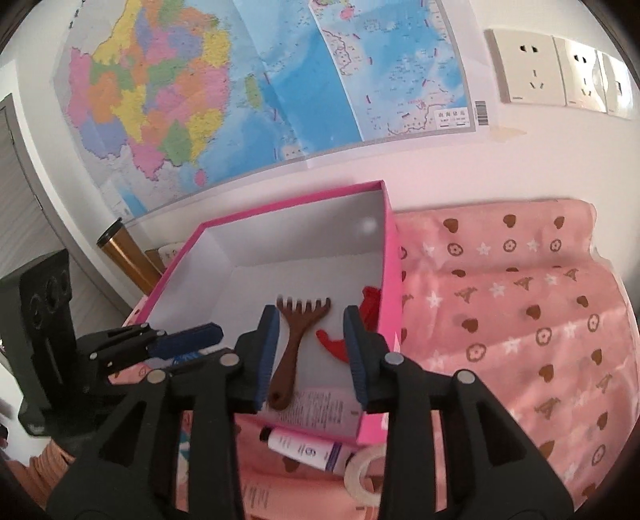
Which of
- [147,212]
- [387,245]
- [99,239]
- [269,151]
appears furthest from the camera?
[147,212]

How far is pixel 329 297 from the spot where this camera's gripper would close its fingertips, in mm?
177

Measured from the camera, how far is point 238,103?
26.7 centimetres

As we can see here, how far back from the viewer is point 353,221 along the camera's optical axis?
29.8 cm

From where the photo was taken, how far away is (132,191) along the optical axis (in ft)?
1.570

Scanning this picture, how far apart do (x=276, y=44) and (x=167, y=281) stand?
13.17 inches

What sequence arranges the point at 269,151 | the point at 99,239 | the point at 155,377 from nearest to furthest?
the point at 155,377
the point at 269,151
the point at 99,239

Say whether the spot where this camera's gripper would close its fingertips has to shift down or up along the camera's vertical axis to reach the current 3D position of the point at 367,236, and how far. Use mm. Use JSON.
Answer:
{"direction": "up", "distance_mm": 55}

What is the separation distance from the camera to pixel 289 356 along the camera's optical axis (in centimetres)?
25.0

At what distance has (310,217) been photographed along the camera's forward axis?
0.313m

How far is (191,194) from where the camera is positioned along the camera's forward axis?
16.25 inches

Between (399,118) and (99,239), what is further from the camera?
(99,239)

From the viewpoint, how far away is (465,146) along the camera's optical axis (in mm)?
215

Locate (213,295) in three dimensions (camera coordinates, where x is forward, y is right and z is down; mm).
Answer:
(382, -160, 73)

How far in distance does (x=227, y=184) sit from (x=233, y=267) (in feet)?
0.493

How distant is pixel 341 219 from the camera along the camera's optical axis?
0.987 ft

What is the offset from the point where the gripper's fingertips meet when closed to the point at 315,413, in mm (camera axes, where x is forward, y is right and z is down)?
(56, 3, 108)

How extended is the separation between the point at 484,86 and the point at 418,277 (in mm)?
233

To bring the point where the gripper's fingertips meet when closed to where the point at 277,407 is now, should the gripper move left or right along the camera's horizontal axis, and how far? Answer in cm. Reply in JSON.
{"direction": "left", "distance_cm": 3.4}

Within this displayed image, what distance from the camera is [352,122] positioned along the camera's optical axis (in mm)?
246

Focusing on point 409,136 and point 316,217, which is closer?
point 409,136

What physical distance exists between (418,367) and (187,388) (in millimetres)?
78

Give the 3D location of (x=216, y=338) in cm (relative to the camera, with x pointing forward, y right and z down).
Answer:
(17.0, -7.2, 6.7)

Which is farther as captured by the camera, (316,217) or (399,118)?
(316,217)

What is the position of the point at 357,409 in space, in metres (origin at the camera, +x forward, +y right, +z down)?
(0.177, 0.040, 0.136)

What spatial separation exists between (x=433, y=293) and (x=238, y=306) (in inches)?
10.74

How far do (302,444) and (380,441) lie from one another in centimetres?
7.1
